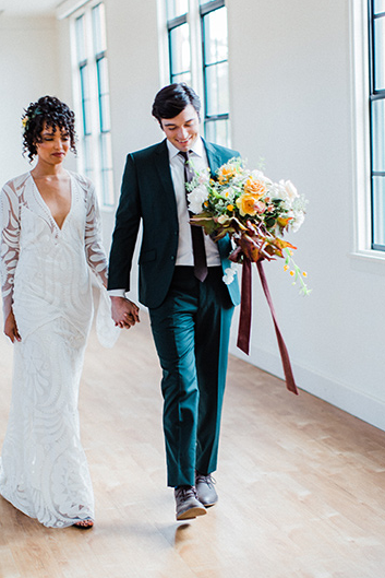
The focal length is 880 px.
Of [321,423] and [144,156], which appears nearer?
[144,156]

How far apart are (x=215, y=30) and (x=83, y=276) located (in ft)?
12.1

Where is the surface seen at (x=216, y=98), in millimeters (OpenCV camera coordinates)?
(182, -1439, 6727)

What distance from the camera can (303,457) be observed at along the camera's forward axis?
4120mm

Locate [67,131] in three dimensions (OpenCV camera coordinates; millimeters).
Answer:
(-491, -614, 3457)

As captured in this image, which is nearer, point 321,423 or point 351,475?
point 351,475

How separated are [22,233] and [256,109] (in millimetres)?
2701

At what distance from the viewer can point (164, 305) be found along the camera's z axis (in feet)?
11.0

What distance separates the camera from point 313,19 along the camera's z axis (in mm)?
4937

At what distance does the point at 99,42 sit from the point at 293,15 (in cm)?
545

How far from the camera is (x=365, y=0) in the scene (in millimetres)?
4458

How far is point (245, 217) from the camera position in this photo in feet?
10.5

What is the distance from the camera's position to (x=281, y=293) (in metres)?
5.69

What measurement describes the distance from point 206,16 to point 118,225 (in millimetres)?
3852

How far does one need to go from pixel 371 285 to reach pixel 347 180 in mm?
593

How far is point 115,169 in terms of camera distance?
953 cm

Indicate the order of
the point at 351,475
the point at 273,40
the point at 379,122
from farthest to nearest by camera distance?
the point at 273,40
the point at 379,122
the point at 351,475

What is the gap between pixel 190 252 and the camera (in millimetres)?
3338

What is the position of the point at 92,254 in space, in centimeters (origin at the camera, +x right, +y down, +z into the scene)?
(-41, -14, 361)

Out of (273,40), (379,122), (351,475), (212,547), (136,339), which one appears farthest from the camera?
(136,339)

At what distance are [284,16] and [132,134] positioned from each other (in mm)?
3671

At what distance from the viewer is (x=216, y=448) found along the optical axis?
11.7ft
